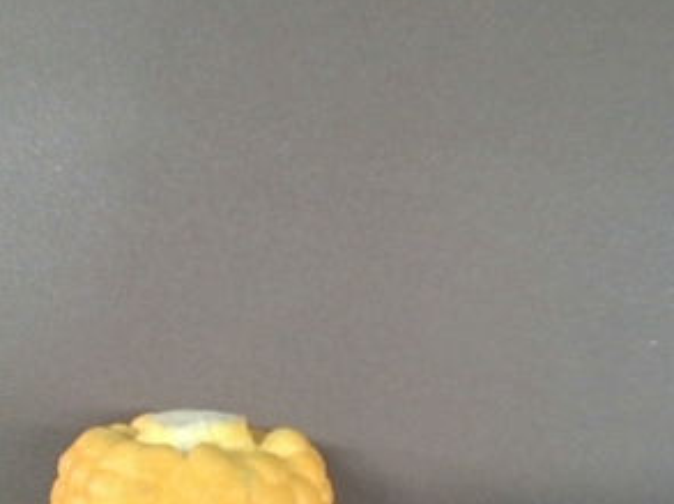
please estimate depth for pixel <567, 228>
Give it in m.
About 0.183 metres

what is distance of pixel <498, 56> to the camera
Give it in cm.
About 18.5 centimetres

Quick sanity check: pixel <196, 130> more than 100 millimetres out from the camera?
Yep

